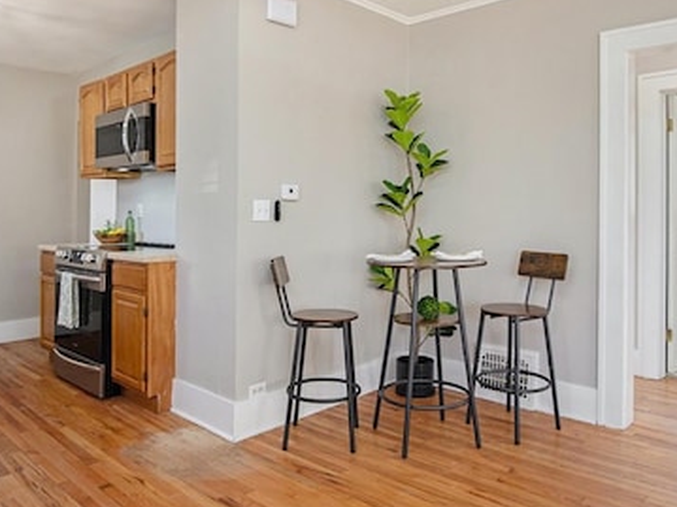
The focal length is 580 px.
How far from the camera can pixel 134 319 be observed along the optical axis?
3439 millimetres

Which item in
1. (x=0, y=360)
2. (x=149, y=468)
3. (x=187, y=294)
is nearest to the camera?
(x=149, y=468)

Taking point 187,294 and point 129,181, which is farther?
point 129,181

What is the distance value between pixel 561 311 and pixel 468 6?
1987 millimetres

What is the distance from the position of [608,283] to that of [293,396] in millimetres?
1801

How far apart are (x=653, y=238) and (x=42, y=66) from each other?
530cm

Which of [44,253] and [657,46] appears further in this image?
[44,253]

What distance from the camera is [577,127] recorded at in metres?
3.32

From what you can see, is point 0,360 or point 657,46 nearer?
point 657,46

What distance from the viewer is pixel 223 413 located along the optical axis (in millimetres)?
3160

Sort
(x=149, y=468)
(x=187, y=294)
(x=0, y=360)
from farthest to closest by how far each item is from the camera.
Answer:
(x=0, y=360)
(x=187, y=294)
(x=149, y=468)

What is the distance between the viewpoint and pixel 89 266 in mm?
3804

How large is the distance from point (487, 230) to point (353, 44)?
1455 millimetres

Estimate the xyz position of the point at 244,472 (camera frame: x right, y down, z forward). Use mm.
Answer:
(-434, 987, 2748)

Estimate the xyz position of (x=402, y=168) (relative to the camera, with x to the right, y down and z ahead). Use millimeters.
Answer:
(443, -601, 4059)

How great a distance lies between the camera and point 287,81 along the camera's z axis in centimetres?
323

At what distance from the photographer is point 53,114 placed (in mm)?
5448

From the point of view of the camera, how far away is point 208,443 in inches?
120

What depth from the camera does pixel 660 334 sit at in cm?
427

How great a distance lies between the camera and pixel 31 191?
5.36 meters

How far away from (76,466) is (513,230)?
2688 millimetres

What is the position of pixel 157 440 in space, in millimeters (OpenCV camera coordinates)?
(-943, 958, 3096)

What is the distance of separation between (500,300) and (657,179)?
1502 mm
